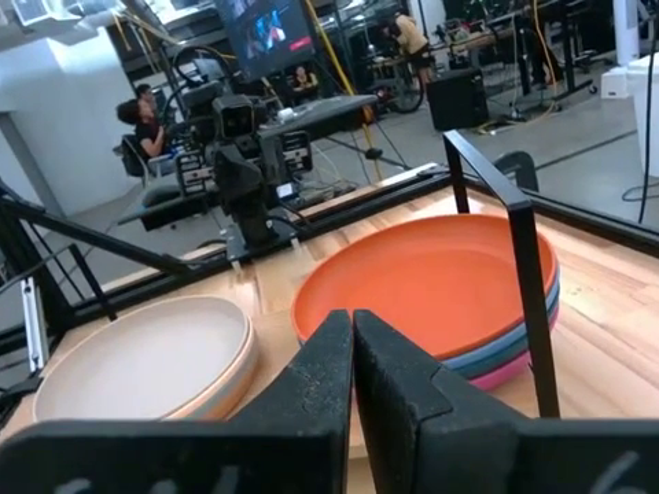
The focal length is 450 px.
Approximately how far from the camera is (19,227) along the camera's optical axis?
2.209ft

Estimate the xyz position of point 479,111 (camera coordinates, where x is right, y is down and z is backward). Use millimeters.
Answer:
(1272, -1146, -3815)

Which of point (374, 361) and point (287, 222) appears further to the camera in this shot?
point (287, 222)

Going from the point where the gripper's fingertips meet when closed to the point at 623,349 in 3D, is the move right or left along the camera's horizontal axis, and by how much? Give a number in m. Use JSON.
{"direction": "right", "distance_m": 0.220}

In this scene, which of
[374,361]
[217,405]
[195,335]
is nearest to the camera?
[374,361]

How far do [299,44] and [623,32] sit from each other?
3159 mm

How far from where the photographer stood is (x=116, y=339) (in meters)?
0.444

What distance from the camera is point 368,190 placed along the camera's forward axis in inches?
34.71

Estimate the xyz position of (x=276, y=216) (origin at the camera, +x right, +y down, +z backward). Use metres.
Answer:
(-0.093, -0.054, -0.781)

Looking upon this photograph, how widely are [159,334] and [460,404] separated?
440 mm

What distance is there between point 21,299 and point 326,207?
525 mm

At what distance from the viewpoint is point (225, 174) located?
0.566 m

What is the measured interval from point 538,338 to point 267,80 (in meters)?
1.244

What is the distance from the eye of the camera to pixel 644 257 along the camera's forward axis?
0.445 metres

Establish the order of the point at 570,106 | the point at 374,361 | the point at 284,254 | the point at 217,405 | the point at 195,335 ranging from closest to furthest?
the point at 374,361 < the point at 217,405 < the point at 195,335 < the point at 284,254 < the point at 570,106

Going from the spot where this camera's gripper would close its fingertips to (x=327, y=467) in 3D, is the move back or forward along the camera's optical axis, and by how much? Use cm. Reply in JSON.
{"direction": "back", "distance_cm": 7.4}

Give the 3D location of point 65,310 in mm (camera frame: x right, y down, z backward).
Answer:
(-435, 105, -715)

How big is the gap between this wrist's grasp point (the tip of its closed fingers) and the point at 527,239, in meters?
0.144

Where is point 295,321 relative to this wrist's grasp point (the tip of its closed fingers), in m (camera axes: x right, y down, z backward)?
(-0.034, 0.040, -0.241)

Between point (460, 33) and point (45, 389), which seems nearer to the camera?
point (45, 389)

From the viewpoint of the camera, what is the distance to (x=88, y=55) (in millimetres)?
4108

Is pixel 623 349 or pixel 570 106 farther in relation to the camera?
pixel 570 106

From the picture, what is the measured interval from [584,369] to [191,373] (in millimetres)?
316

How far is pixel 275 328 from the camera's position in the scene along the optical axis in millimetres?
440

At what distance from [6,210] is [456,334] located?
679 millimetres

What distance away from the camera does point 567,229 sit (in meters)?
0.537

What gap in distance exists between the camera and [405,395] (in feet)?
0.213
